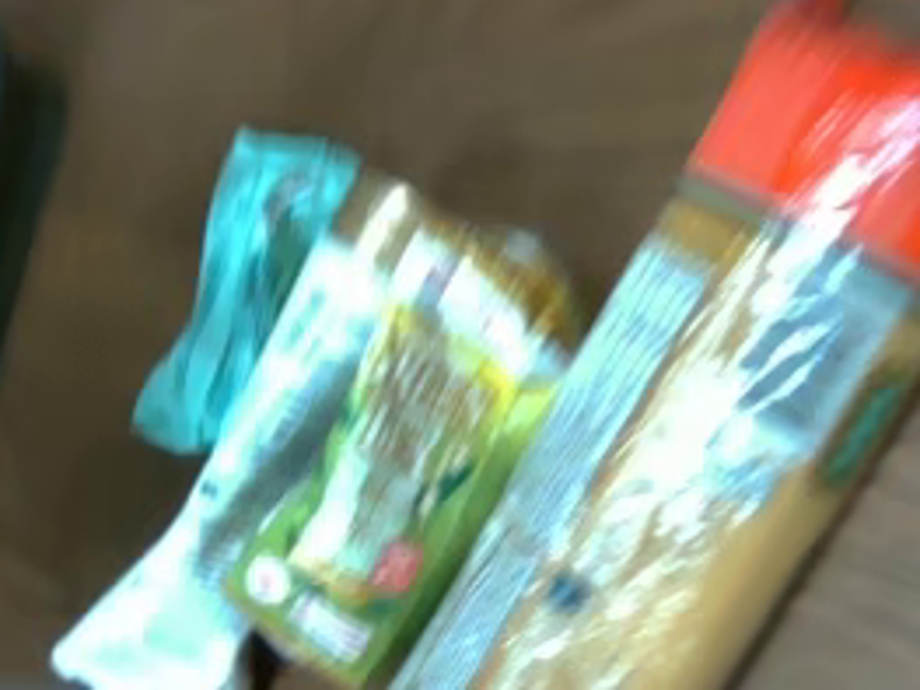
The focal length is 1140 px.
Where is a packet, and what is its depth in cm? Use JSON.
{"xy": [879, 148], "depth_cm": 26.0}
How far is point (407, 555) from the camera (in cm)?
32.9
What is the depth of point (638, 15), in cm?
35.9
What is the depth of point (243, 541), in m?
0.352
